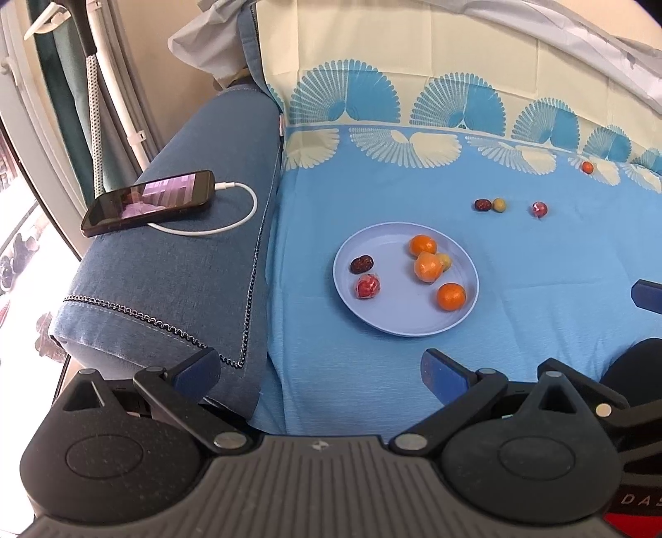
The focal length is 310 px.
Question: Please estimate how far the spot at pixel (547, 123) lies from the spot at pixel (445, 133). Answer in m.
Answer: 0.340

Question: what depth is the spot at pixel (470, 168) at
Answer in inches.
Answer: 23.7

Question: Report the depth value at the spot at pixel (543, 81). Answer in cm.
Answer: 54.6

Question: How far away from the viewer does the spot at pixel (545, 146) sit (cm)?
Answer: 66.1

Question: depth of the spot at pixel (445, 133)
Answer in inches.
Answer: 26.7

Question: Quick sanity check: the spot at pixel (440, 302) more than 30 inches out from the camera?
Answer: No.

